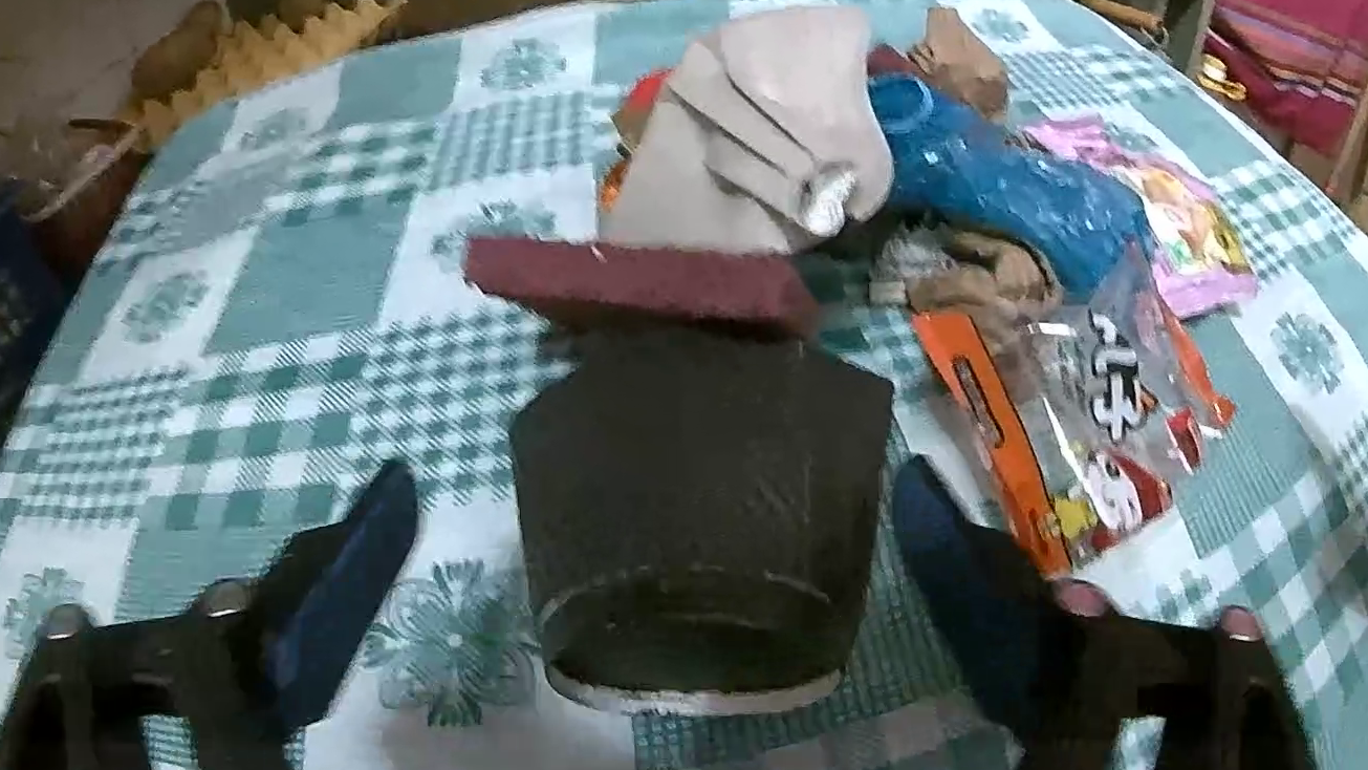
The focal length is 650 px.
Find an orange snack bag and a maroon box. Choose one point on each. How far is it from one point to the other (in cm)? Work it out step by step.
Orange snack bag: pixel (1070, 423), depth ≈ 12.5 cm
Maroon box: pixel (641, 286), depth ≈ 14.3 cm
Gap in the image plane ≈ 10.4 cm
Depth gap = 14.3 - 12.5 = 1.8 cm
Distance = √(gap in the image plane² + depth gap²) = √(10.4² + 1.8²) = 10.6 cm
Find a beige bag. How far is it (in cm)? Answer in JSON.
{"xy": [756, 140], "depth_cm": 16.8}
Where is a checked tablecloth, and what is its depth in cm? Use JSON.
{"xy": [253, 297], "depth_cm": 22.8}
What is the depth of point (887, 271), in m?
0.203
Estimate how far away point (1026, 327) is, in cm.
14.0
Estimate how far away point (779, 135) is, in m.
0.167
